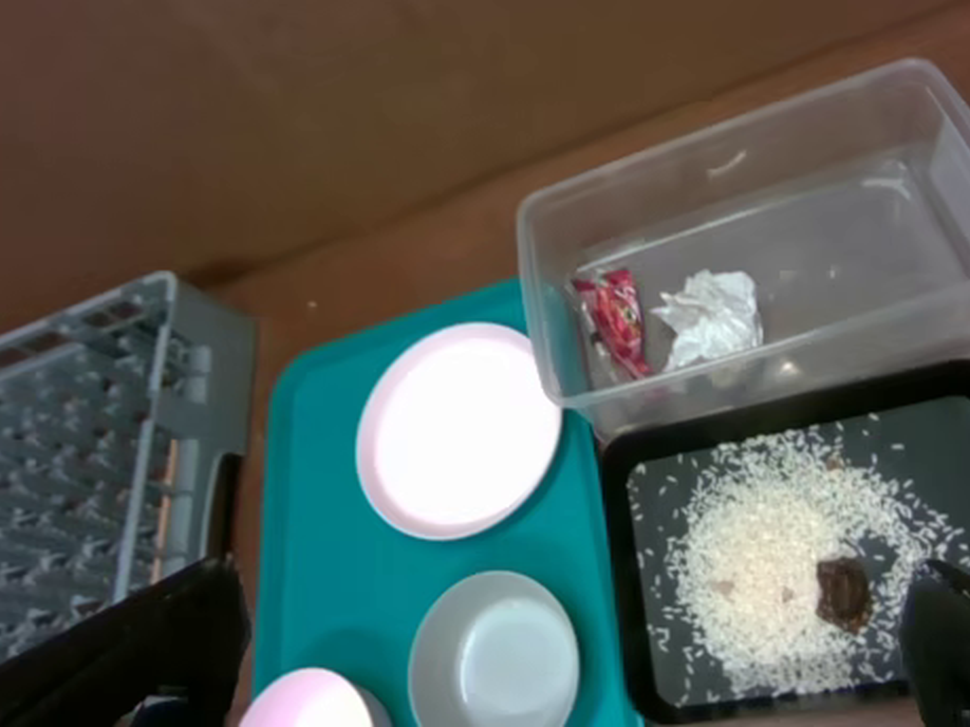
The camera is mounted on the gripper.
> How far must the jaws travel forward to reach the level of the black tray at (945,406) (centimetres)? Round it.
Roughly 33 cm.
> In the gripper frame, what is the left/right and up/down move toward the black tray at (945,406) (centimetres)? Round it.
25 cm to the right and 16 cm down.
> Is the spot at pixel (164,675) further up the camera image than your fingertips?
No.
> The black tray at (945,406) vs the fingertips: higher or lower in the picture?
Higher.
